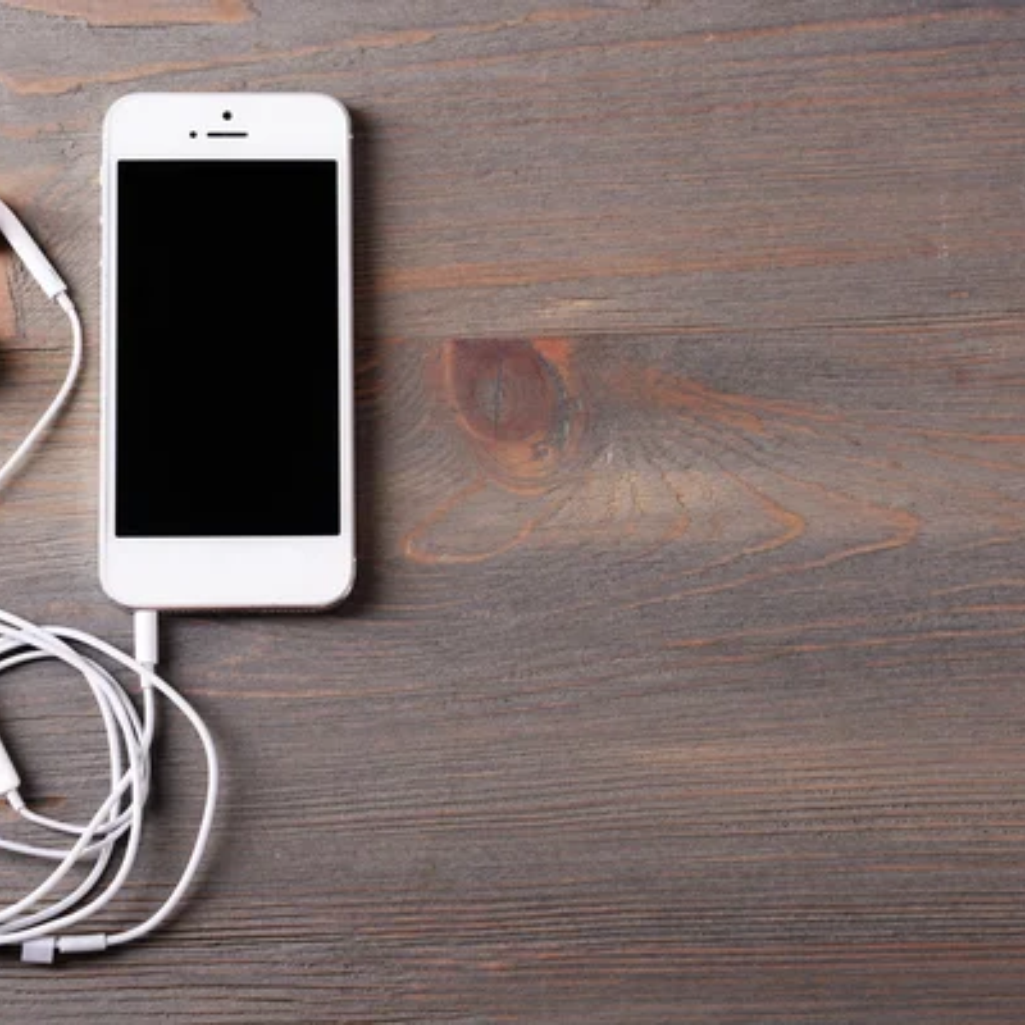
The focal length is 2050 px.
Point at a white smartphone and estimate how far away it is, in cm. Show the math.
Location: (226, 349)
Edge pixels: (226, 98), (226, 606)
Apparent size = 606 - 98 = 508 px
Real size ≈ 12.3 cm
Depth = focal length · real size / apparent size = 2050 · 12.3 / 508 = 49.6 cm
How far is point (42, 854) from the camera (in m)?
0.49
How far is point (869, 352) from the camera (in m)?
0.51
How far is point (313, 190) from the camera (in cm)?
50.5
